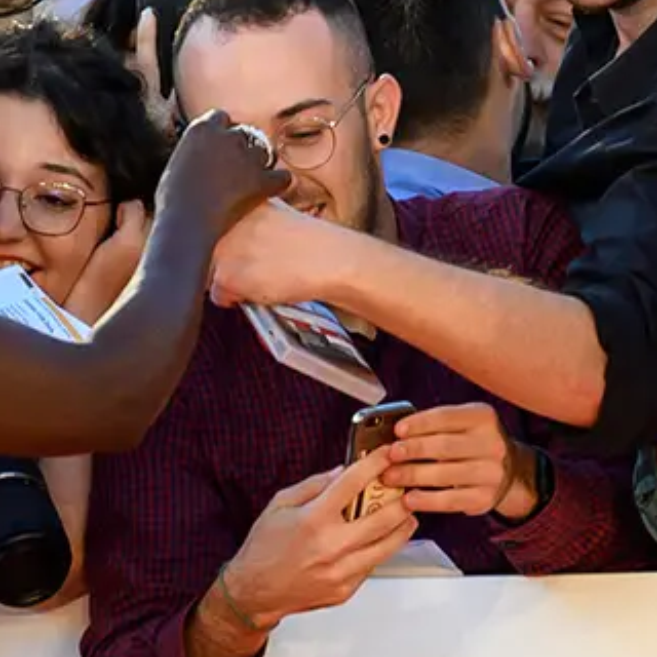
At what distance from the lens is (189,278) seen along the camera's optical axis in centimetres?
576

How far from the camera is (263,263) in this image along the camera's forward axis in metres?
6.22

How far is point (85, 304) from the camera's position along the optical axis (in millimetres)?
7157

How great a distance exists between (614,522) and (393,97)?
33.2 inches

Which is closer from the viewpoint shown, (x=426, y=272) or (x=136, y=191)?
(x=426, y=272)

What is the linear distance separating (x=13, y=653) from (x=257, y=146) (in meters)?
0.96

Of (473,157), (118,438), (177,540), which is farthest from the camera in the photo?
(473,157)

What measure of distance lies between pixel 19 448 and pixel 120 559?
1.19 metres

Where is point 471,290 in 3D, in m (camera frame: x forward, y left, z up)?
(6.38, -0.15, 0.04)

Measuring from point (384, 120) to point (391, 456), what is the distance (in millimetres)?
1280

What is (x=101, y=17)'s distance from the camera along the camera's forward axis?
8552mm

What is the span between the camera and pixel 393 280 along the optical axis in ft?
20.7

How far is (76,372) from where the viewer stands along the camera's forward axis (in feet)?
18.1

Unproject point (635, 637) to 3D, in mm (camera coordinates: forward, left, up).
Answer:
(6689, -336, -338)

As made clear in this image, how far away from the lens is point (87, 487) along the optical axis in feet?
22.6

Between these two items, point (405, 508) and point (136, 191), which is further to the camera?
point (136, 191)

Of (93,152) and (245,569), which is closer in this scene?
(245,569)

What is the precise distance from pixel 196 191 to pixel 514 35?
2552 mm

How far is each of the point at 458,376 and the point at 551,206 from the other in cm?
24

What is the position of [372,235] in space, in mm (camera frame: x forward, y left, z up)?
(6967, -50, 107)

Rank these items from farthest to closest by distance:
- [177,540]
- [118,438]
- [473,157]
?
1. [473,157]
2. [177,540]
3. [118,438]

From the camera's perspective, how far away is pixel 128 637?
6.56 meters

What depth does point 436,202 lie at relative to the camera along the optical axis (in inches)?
286
